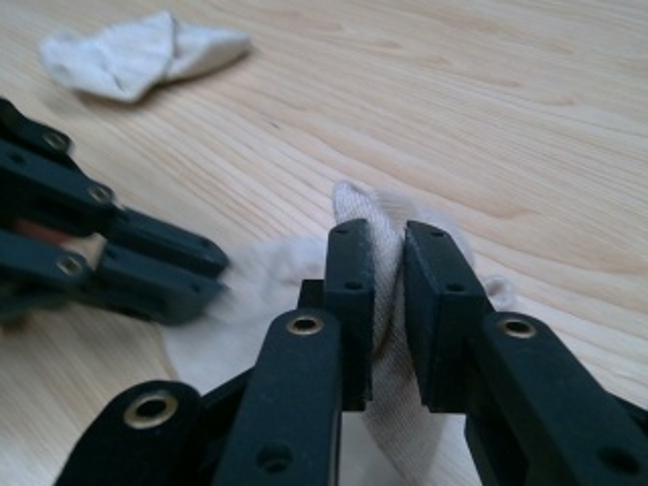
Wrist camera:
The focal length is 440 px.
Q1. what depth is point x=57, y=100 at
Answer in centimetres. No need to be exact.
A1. 27 cm.

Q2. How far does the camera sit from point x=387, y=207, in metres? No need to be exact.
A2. 0.11 m.

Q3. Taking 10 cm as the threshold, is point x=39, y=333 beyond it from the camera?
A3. Yes.

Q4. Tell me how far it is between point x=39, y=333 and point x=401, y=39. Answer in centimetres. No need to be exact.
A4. 27 cm.

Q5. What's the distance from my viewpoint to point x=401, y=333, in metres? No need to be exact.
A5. 0.10 m.

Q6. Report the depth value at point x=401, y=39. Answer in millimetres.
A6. 297 mm.

